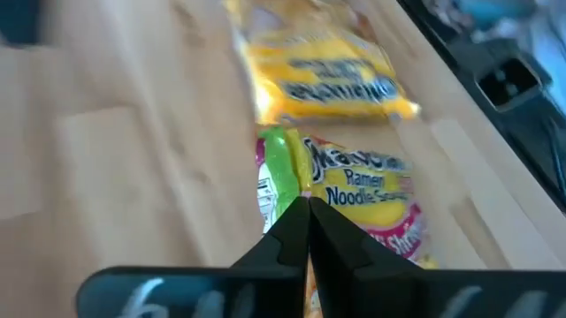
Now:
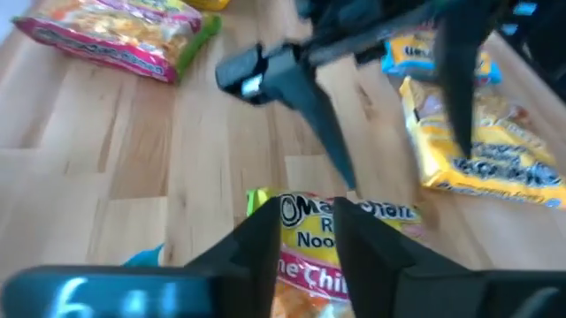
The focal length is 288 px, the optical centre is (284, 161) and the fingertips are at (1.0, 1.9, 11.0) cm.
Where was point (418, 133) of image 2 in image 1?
[248, 58]
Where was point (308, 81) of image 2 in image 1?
out of view
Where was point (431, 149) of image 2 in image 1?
[261, 77]
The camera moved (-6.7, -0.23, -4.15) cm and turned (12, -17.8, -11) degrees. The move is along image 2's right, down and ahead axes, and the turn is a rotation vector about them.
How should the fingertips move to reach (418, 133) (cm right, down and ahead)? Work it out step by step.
Same point in image 1: (248, 58)
Lens distortion: small
Without the rotation = (248, 58) rotated by (-12, 17.8, 11) degrees = (352, 125)
Shift in x = 352 − 418 = -66 px
Pixels from centre = 352 − 284 = 68 px
Depth = (focal length × move right − pixels from centre × move ahead) / shift = (288 × (-6.7) − 68 × (-4.15)) / (-66) = (-1929.6 − (-282.2)) / (-66) = -1647.4 / (-66) = 25.0 cm
Right of the camera = (x − centre x) × depth / focal length = (418 − 284) × 25.0 / 288 = 11.6 cm
Down from the camera = (y − centre y) × depth / focal length = (133 − 161) × 25.0 / 288 = -2.4 cm
From the fingertips = (right, down, depth) − fingertips = (11.6, -2.4, 25.0) − (1.0, 1.9, 11.0) = (10.6, -4.3, 14.0) cm
If I closed now, would that point be between the fingertips? no
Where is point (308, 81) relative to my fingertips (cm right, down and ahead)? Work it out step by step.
Same point in image 1: out of view, so can't triangulate
Depth ≈ 15.9 cm
Right of the camera = (x − centre x) × depth / focal length = (308 − 284) × 15.9 / 288 = 1.3 cm
Down from the camera = (y − centre y) × depth / focal length = (81 − 161) × 15.9 / 288 = -4.4 cm
From the fingertips = (right, down, depth) − fingertips = (1.3, -4.4, 15.9) − (1.0, 1.9, 11.0) = (0.3, -6.3, 4.9) cm
If I closed now, would that point be between the fingertips? no
